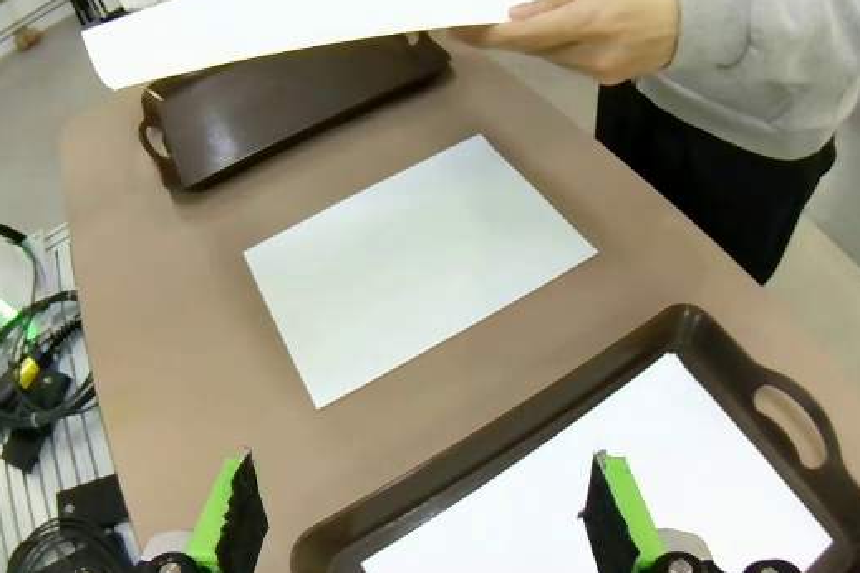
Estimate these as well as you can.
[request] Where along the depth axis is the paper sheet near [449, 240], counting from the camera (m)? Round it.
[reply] Somewhere near 0.58m.
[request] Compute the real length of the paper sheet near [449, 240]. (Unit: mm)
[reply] I'd guess 293mm.
